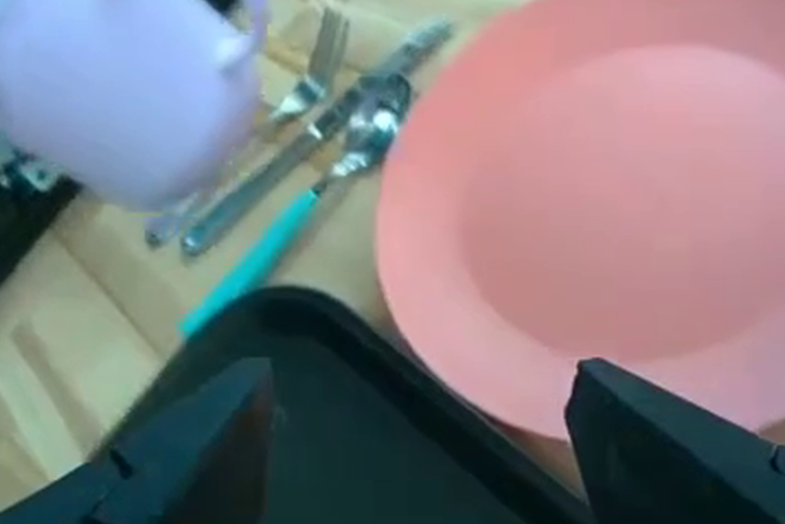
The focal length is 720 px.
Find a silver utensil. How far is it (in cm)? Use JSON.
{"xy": [428, 38], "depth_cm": 43.1}
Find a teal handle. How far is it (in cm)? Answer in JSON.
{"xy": [257, 264], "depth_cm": 40.7}
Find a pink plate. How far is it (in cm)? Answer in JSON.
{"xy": [687, 145], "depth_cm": 32.8}
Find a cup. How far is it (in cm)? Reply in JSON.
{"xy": [112, 62], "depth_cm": 23.2}
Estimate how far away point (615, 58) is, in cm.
36.8
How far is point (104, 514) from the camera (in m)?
0.061
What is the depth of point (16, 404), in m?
0.463
